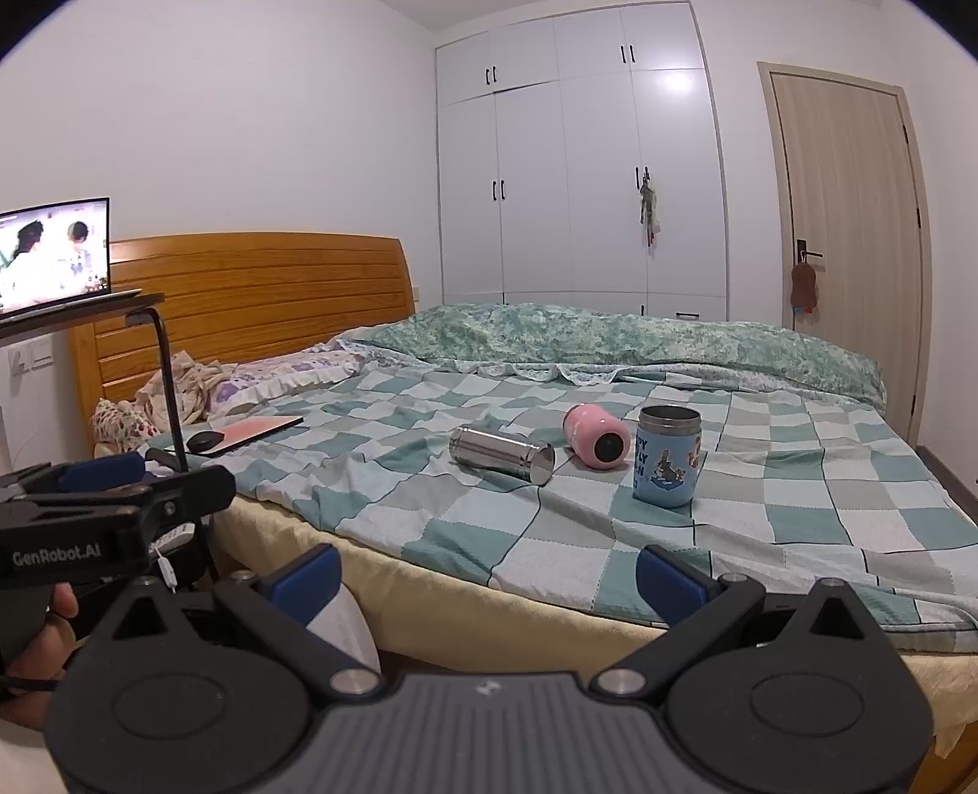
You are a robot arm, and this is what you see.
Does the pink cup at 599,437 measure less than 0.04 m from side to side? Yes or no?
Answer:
no
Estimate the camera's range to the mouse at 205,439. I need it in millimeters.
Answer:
775
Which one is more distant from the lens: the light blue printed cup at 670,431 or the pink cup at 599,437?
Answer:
pink cup
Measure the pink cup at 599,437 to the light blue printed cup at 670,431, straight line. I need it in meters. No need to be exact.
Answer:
0.15
